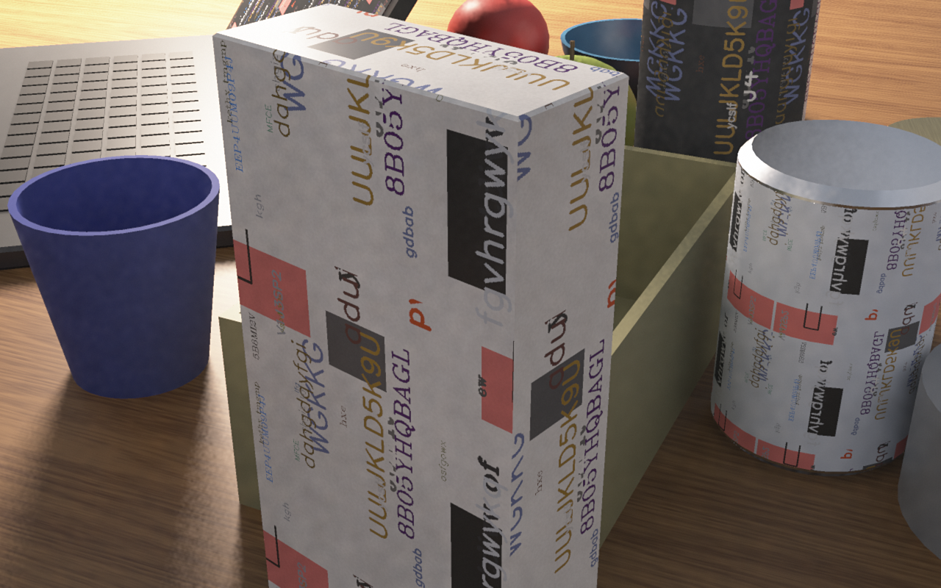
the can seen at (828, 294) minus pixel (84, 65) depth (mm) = -433
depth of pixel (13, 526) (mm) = 400
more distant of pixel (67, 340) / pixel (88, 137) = pixel (88, 137)
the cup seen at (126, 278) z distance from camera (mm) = 437
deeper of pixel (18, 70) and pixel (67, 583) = pixel (18, 70)
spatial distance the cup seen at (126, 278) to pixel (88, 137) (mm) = 286
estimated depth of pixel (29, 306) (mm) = 537
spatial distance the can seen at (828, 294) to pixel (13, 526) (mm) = 281
